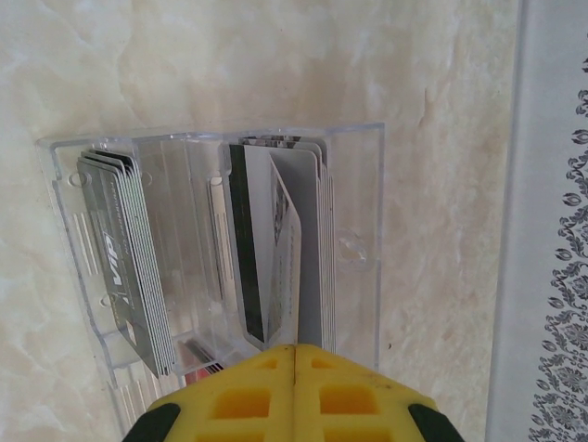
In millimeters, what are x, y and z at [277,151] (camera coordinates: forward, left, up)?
(120, 5, 23)

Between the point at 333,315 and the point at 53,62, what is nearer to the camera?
the point at 333,315

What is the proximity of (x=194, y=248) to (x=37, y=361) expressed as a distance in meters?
0.09

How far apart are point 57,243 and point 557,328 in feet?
1.55

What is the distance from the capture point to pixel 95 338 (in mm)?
183

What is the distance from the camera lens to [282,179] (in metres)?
0.12

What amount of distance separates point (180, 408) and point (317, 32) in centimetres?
20.4

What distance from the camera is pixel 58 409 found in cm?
18.1

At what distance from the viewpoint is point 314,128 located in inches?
8.76

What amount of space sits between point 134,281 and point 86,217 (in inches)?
2.18

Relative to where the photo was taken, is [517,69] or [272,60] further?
[517,69]

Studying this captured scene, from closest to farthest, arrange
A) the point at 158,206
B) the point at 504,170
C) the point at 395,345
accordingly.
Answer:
1. the point at 158,206
2. the point at 395,345
3. the point at 504,170

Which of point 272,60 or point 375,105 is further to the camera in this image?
point 375,105

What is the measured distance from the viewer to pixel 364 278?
0.28m

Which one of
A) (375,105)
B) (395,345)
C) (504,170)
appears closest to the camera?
(375,105)

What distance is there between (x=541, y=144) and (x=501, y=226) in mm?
86

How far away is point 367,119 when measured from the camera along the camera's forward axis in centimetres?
24.3

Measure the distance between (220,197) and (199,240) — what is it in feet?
0.09

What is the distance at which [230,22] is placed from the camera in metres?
0.18

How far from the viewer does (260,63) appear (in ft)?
0.64

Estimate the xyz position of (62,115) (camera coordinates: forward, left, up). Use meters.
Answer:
(0.154, 0.098, 0.045)

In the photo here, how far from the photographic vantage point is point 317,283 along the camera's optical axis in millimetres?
119

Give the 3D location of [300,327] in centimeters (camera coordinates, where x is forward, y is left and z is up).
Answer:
(13.0, -0.2, -3.8)
